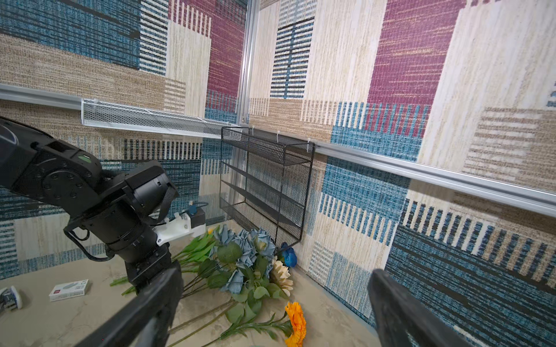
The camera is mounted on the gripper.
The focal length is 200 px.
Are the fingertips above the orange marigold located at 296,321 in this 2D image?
yes
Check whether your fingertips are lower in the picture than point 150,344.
no
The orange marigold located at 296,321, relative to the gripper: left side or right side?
right
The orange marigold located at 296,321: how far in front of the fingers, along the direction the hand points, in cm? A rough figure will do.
17 centimeters
